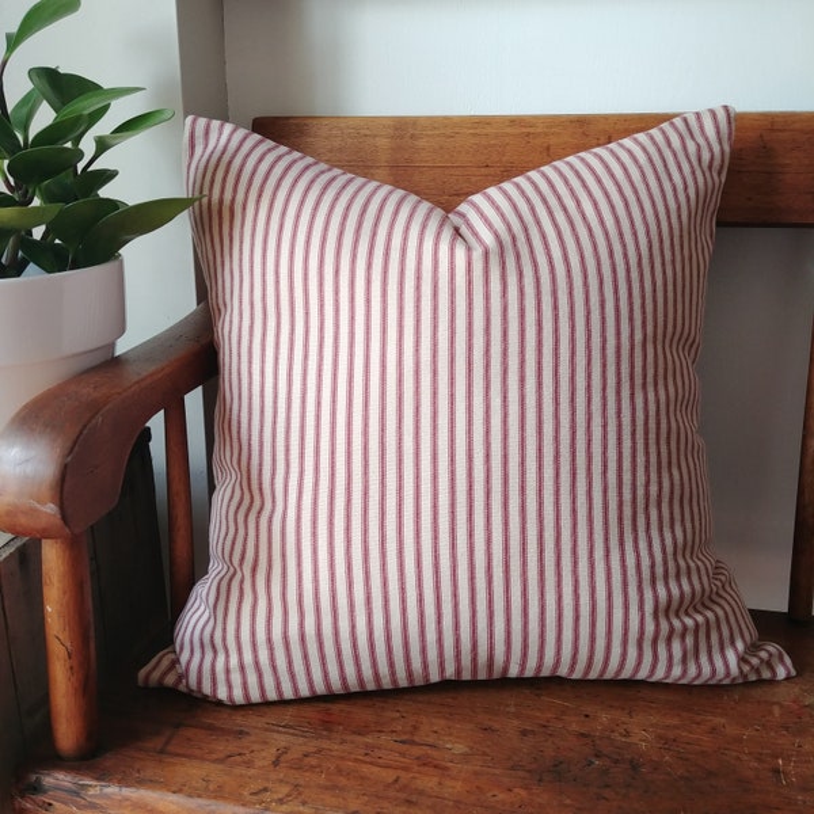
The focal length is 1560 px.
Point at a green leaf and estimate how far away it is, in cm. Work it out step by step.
Pixel: (128, 228)
Opposite edges: (76, 257), (196, 198)
Size in pixels = sqrt((196 - 76)^2 + (257 - 198)^2) = 134 px
Physical size ≈ 9.8 cm
Distance = focal length * physical size / size in pixels = 1560 * 9.8 / 134 = 114.1 cm
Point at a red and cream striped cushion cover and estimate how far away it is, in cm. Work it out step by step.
Pixel: (461, 428)
Opposite edges: (364, 688), (559, 162)
Size in pixels = sqrt((559 - 364)^2 + (688 - 162)^2) = 561 px
Physical size ≈ 40.8 cm
Distance = focal length * physical size / size in pixels = 1560 * 40.8 / 561 = 113.5 cm
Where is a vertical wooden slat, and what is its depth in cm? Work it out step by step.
Pixel: (178, 508)
Opposite edges: (175, 402), (178, 613)
Size in pixels = sqrt((178 - 175)^2 + (613 - 402)^2) = 211 px
Physical size ≈ 17.1 cm
Distance = focal length * physical size / size in pixels = 1560 * 17.1 / 211 = 126.4 cm
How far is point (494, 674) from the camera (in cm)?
116.1
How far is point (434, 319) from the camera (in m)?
1.112
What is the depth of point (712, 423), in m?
1.437
